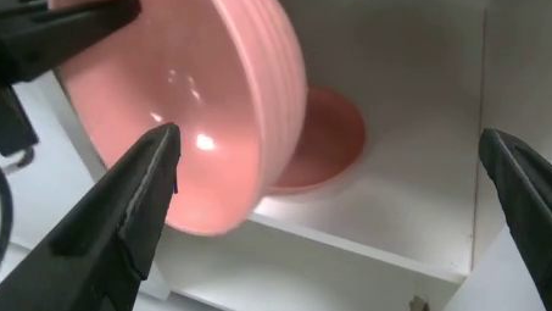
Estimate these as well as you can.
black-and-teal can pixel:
not in the image
